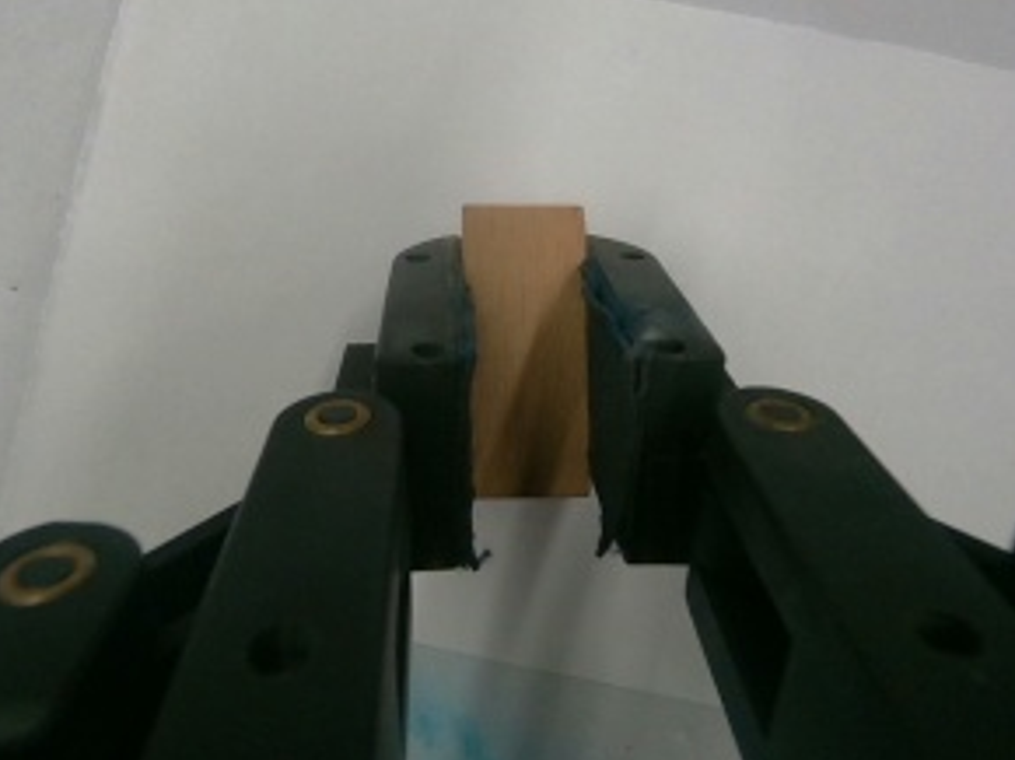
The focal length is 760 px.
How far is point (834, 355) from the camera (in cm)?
11.3
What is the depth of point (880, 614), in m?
0.054
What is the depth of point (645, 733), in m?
0.109
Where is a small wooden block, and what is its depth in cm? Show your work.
Pixel: (523, 239)
Endpoints: (522, 206), (530, 494)
Size in the image = sqrt((530 - 522)^2 + (494 - 206)^2) = 288 px
Physical size: about 3.8 cm
Depth = focal length * physical size / size in the image = 760 * 3.8 / 288 = 10.0 cm
